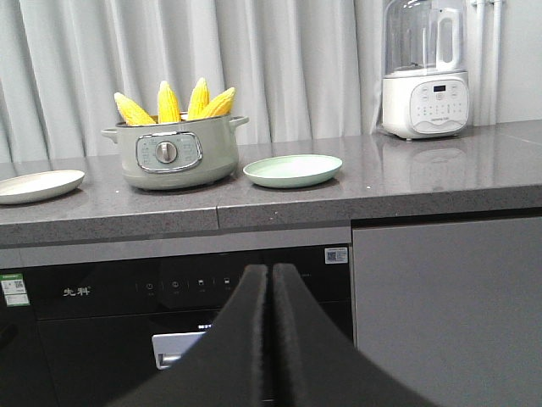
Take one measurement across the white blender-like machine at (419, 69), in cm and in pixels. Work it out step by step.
True size ≈ 21.7 cm
Edge pixels: (385, 69), (466, 69)
Apparent size = 466 - 385 = 81 px
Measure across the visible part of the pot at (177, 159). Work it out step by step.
True size ≈ 12.2 cm
Edge pixels: (175, 123), (180, 187)
Apparent size = √((180 - 175)² + (187 - 123)²) = 64 px
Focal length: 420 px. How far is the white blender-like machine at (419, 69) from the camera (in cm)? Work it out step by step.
Distance from the camera = focal length × true size / apparent size = 420 × 21.7 / 81 = 112.5 cm
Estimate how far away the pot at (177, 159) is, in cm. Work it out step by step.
Distance from the camera = focal length × true size / apparent size = 420 × 12.2 / 64 = 80.1 cm
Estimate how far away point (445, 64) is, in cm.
108.9
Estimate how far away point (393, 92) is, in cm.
112.8
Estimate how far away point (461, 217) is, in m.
0.71
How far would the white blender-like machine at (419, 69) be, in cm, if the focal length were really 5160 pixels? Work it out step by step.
Distance from the camera = focal length × true size / apparent size = 5160 × 21.7 / 81 = 1382.4 cm
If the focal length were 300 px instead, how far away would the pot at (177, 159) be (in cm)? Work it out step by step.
Distance from the camera = focal length × true size / apparent size = 300 × 12.2 / 64 = 57.2 cm
